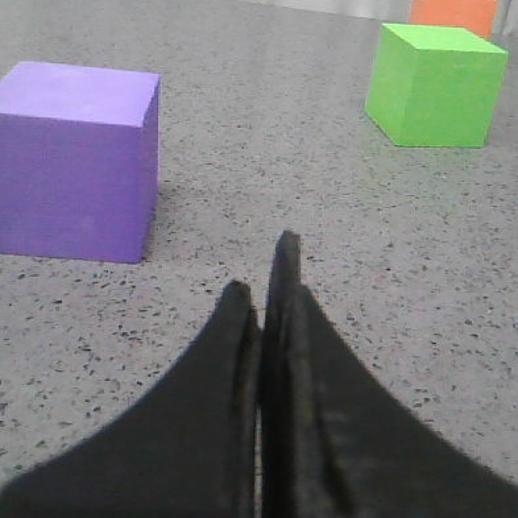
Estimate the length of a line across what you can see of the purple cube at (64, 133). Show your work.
Physical size ≈ 8.2 cm
Edge pixels: (56, 255), (70, 65)
Size in pixels = √((70 − 56)² + (255 − 65)²) = 191 px
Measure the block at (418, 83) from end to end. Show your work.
Physical size ≈ 8.1 cm
Edge pixels: (371, 74), (495, 100)
Size in pixels = √((495 − 371)² + (100 − 74)²) = 127 px
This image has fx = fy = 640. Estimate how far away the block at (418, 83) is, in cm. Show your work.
Distance = focal length × physical size / size in pixels = 640 × 8.1 / 127 = 40.8 cm
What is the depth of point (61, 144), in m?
0.23
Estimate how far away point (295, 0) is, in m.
0.74
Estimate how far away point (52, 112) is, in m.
0.23
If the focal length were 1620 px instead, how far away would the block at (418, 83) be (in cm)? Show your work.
Distance = focal length × physical size / size in pixels = 1620 × 8.1 / 127 = 103.3 cm
